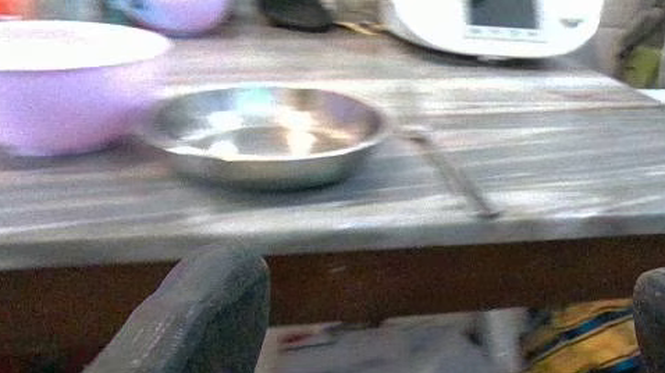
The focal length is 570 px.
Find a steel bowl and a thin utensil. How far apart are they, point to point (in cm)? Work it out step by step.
Steel bowl: pixel (266, 131), depth: about 38.8 cm
Thin utensil: pixel (450, 171), depth: about 38.5 cm
Offset across the image: about 12.9 cm
Depth offset = 38.8 - 38.5 = 0.3 cm
Straight-line distance = sqrt(offset across the image^2 + depth offset^2) = sqrt(12.9^2 + 0.3^2) = 12.9 cm
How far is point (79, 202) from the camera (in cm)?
30.7
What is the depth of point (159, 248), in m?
0.281
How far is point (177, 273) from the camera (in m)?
0.085
